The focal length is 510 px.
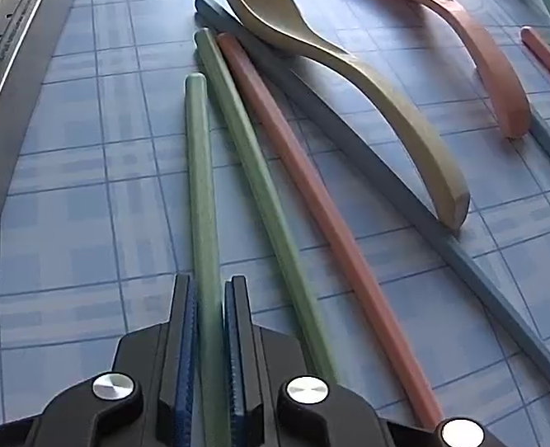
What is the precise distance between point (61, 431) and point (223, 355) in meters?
0.061

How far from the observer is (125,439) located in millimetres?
70

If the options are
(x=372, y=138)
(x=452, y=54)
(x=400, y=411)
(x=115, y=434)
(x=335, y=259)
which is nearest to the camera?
(x=115, y=434)

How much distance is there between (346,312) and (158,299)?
52mm

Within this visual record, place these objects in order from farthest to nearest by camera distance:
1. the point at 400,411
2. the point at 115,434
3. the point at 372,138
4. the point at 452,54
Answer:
the point at 452,54 > the point at 372,138 > the point at 400,411 > the point at 115,434

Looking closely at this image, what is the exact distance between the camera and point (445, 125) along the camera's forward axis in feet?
0.619

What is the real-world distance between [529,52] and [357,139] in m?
0.137

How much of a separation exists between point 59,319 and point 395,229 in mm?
103

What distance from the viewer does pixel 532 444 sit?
12.4cm

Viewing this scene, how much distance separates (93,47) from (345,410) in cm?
16.9

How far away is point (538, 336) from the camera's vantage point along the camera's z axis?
14.4cm

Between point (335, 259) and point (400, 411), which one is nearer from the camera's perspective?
point (400, 411)

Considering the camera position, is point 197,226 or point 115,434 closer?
point 115,434

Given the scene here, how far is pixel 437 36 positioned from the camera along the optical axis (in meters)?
0.223

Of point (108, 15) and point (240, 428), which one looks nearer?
point (240, 428)

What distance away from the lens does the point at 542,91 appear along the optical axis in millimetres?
213

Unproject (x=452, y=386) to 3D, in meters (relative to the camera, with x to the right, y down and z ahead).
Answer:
(0.050, 0.046, 0.132)

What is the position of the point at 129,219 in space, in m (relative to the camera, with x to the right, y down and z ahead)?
(-0.043, -0.001, 0.145)

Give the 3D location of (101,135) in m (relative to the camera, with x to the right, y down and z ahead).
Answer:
(-0.058, -0.029, 0.161)

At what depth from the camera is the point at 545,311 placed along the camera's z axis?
14.9 centimetres

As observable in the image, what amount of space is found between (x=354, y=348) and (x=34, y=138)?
0.122 m

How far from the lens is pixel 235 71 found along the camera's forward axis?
182mm

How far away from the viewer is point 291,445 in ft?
0.241
